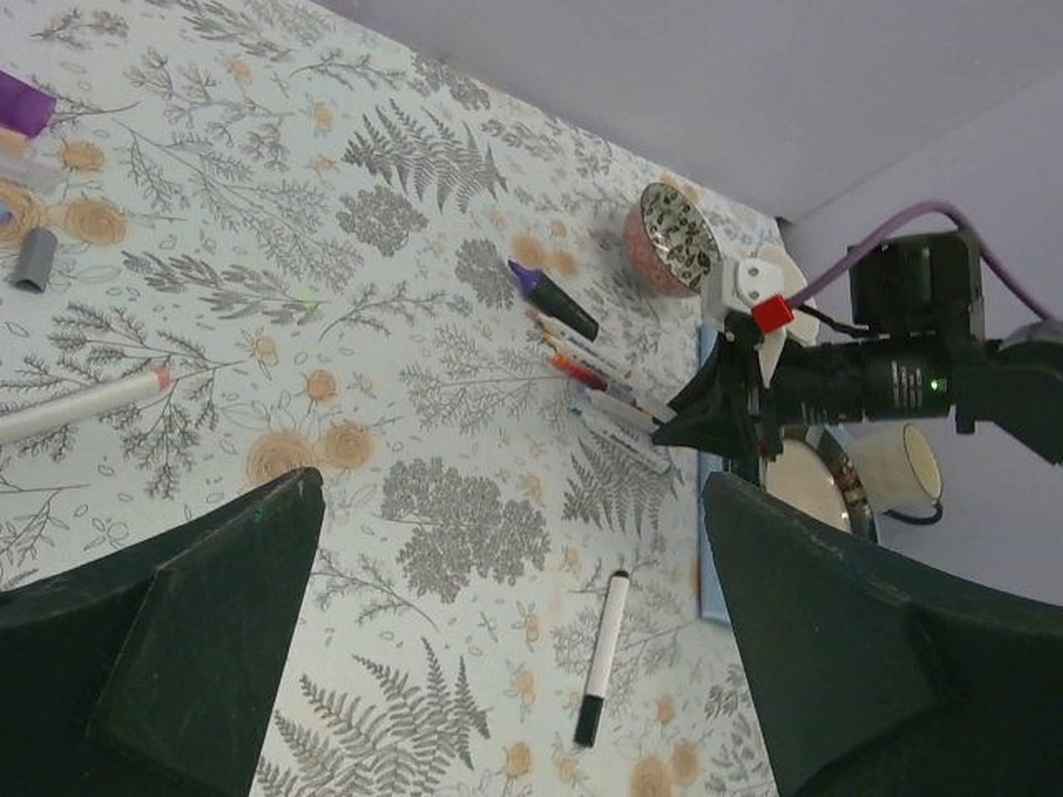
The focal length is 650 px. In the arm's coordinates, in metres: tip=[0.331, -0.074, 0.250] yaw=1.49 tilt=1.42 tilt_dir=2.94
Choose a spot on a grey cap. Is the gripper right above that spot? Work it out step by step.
Grey cap: pixel (34, 258)
Going straight down, the gripper lands at: (214, 622)
Gap right in the image ≈ -0.120 m
Gap up in the image ≈ 0.150 m
Image right, in the arm's axes = (cos(yaw), sin(yaw)) = (cos(1.49), sin(1.49)) = (0.081, 0.997)
Image up, in the arm's axes = (-sin(yaw), cos(yaw)) = (-0.997, 0.081)
Move = gap right * image right + gap up * image up = -0.120 * (0.081, 0.997) + 0.150 * (-0.997, 0.081) = (-0.159, -0.107) m
New position = tip + move = (0.331, -0.074) + (-0.159, -0.107) = (0.172, -0.181) m
Distance to move = sqrt((-0.159)^2 + (-0.107)^2) = 0.192 m
Lined up (within 0.02 m)? 0.192 >= 0.02, so no
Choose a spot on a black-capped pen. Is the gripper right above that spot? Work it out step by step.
Black-capped pen: pixel (602, 656)
Going straight down, the gripper lands at: (214, 622)
Gap right in the image ≈ 0.257 m
Gap up in the image ≈ 0.007 m, ignoring height (the point only appears below the landing spot because of the viewpoint)
Image right, in the arm's axes = (cos(yaw), sin(yaw)) = (cos(1.49), sin(1.49)) = (0.081, 0.997)
Image up, in the arm's axes = (-sin(yaw), cos(yaw)) = (-0.997, 0.081)
Move = gap right * image right + gap up * image up = 0.257 * (0.081, 0.997) + 0.007 * (-0.997, 0.081) = (0.014, 0.257) m
New position = tip + move = (0.331, -0.074) + (0.014, 0.257) = (0.345, 0.183) m
Distance to move = sqrt(0.014^2 + 0.257^2) = 0.257 m
Lined up (within 0.02 m)? 0.257 >= 0.02, so no
